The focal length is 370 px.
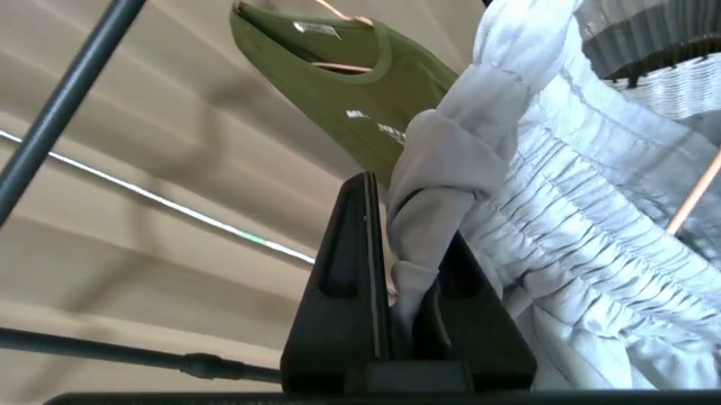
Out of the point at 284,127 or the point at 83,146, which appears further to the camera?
the point at 284,127

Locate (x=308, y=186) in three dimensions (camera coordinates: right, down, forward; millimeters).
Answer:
(-107, -40, 849)

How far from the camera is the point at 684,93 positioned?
0.666 meters

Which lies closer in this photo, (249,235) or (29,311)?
(29,311)

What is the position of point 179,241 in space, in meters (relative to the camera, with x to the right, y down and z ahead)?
(-0.337, 0.073, 0.711)

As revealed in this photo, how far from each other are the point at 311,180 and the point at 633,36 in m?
0.844

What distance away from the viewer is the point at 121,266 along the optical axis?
65.6 cm

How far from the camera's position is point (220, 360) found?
21.75 inches

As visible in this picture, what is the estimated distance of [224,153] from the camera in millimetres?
711

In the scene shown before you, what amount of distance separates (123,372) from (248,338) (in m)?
0.252

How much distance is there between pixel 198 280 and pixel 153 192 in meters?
0.218

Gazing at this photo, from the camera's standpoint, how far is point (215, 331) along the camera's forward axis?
810mm

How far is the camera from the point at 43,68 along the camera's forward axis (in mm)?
500

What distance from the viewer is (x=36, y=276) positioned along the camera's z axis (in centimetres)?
57.0

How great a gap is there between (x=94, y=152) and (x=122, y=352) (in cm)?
30.3

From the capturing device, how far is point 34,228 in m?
0.559

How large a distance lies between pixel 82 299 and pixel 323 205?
49.5cm

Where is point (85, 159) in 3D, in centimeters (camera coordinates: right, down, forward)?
(-41.0, -6.8, 55.9)

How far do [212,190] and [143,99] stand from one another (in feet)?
0.648

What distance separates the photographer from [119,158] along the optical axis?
58.9 centimetres
